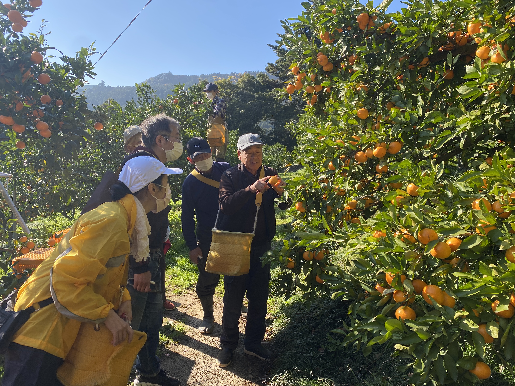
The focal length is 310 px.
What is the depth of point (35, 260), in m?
2.639
